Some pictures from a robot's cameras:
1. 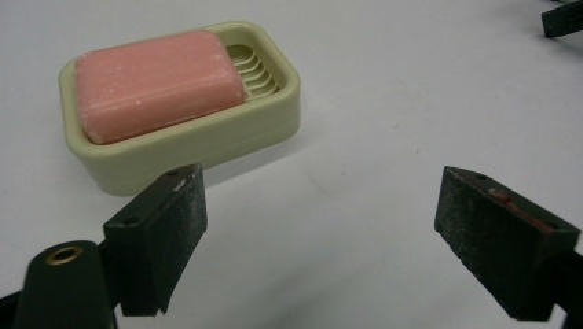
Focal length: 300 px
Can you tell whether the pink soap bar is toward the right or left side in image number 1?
left
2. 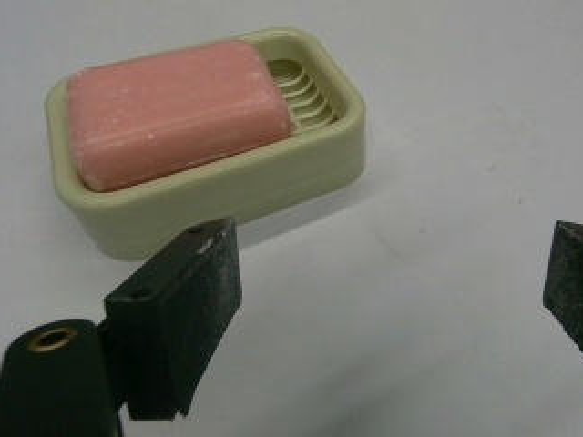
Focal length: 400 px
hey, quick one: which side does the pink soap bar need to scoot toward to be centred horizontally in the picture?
right
